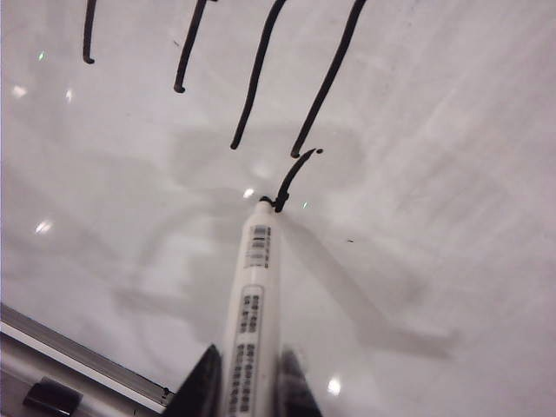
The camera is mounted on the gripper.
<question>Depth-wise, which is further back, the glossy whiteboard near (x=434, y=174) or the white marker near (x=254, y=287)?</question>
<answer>The more distant is the glossy whiteboard.</answer>
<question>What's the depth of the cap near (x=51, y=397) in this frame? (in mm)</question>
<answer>It's roughly 269 mm from the lens.</answer>
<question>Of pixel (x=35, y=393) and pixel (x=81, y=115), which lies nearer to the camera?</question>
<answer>That would be pixel (x=81, y=115).</answer>
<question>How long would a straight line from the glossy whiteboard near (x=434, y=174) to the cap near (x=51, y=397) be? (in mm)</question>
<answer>That's roughly 284 mm.</answer>
